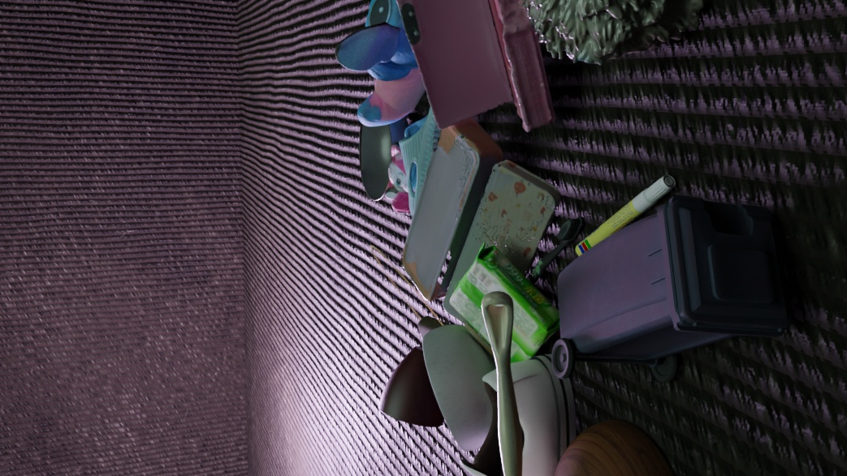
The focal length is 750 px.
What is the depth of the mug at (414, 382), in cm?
98.3
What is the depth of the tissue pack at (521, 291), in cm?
74.7
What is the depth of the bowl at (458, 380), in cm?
80.0
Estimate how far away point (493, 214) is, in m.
0.75
